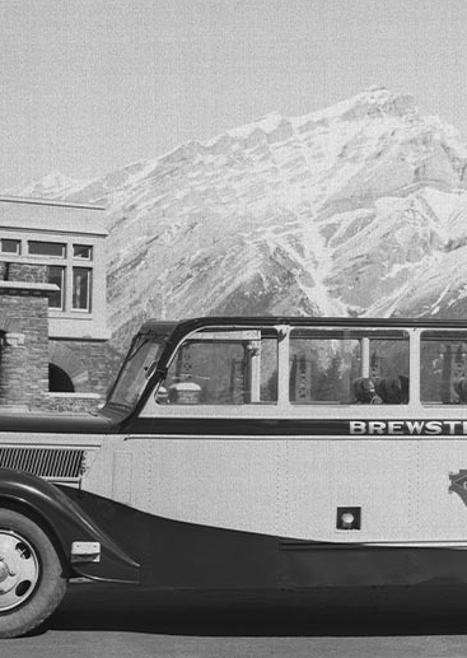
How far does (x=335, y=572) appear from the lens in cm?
964

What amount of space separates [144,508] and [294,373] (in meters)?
1.44

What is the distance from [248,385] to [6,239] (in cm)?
4141

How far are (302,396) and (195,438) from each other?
0.83 meters

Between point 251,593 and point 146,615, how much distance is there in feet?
5.60

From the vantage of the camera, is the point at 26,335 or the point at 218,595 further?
the point at 26,335

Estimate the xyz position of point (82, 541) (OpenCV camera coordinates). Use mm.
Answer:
(-1045, 1466, 9467)

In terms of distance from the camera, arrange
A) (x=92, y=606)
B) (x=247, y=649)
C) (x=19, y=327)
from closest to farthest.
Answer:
(x=247, y=649)
(x=92, y=606)
(x=19, y=327)

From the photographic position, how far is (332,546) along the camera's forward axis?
9677mm

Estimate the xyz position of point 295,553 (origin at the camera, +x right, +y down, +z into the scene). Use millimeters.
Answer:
(438, 1572, 9624)

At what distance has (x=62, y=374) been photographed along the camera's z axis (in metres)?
50.4

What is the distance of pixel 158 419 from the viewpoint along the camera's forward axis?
32.2 feet

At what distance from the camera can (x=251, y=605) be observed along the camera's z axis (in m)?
11.3

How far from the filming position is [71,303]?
5016 cm

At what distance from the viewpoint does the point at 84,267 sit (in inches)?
2036

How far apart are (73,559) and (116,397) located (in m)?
1.59

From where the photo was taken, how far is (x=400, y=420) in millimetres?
9869

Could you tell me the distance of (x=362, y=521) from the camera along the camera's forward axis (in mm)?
9730

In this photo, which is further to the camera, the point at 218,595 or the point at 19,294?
the point at 19,294

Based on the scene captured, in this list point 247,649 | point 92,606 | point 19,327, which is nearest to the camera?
point 247,649

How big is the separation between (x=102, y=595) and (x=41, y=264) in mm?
28111

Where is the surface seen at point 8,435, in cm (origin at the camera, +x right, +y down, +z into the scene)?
(-161, 76, 980)

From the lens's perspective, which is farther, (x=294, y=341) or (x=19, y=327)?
(x=19, y=327)
